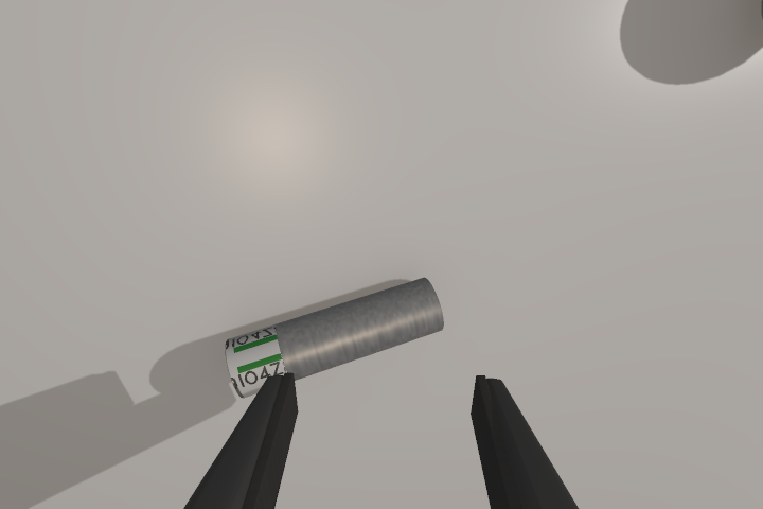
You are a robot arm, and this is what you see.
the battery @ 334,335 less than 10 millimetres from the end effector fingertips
no

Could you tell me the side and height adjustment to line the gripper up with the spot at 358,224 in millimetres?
left: 9; up: 28

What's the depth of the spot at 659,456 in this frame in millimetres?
217

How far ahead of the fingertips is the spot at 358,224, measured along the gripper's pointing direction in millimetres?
44

